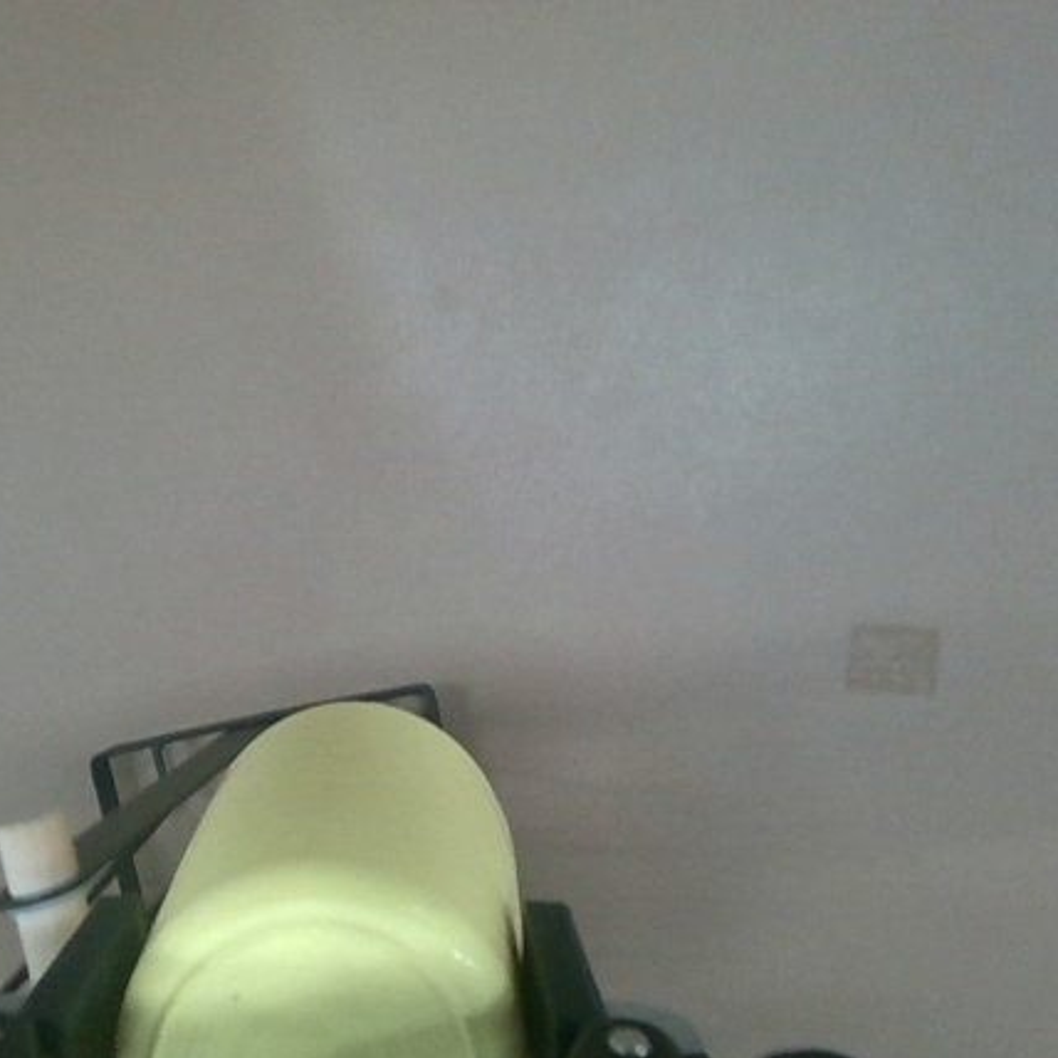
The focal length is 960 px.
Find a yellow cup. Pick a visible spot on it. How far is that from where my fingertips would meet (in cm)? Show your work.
Where the fingertips would meet: at (338, 945), depth ≈ 16.4 cm
Yellow cup: at (347, 816), depth ≈ 14.3 cm
Forward = object depth − fingertip depth = 14.3 − 16.4 = -2.1 cm
Right of the fingertips ≈ 0.3 cm
Down from the fingertips ≈ -2.7 cm
Straight-line distance = √(forward² + right² + down²) = √((-2.1)² + 0.3² + (-2.7)²) = 3.4 cm
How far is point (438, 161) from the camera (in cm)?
34.0
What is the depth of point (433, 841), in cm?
14.3
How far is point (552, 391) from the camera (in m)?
0.339
